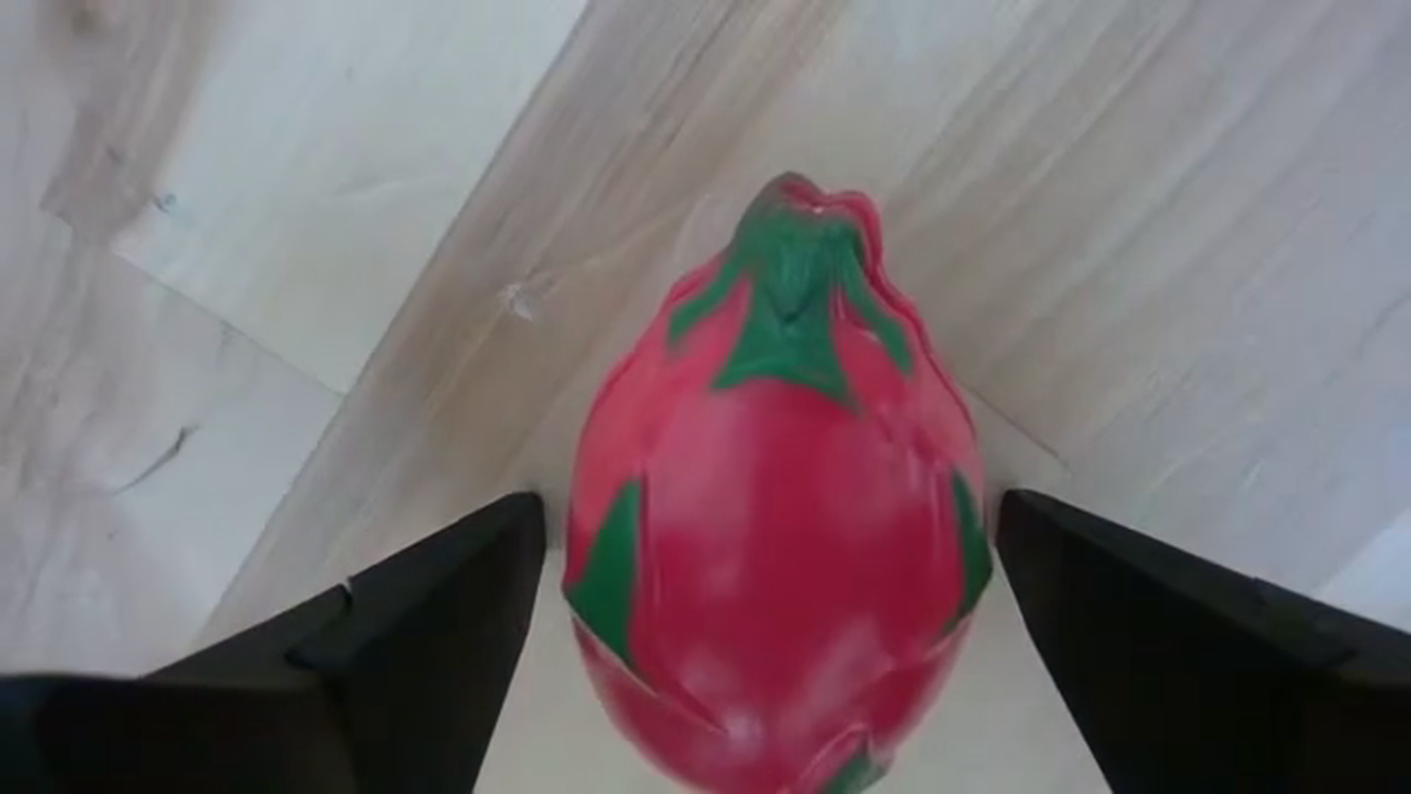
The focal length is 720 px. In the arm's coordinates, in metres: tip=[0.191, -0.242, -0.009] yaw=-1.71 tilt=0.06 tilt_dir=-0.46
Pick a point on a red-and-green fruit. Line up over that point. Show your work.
Red-and-green fruit: pixel (772, 486)
Spot straight below the gripper: (777, 528)
Offset right in the picture: about -0.005 m
Offset up in the picture: about 0.026 m
Picture right, in the arm's axes = (cos(yaw), sin(yaw)) = (cos(-1.71), sin(-1.71)) = (-0.139, -0.990)
Picture up, in the arm's axes = (-sin(yaw), cos(yaw)) = (0.990, -0.139)
Move = offset right * picture right + offset up * picture up = -0.005 * (-0.139, -0.990) + 0.026 * (0.990, -0.139) = (0.026, 0.001) m
Goal = tip + move = (0.191, -0.242) + (0.026, 0.001) = (0.217, -0.241) m
Length of the move = sqrt(0.026^2 + 0.001^2) = 0.026 m
Already lined up (within 0.02 m)? 0.026 >= 0.02, so no
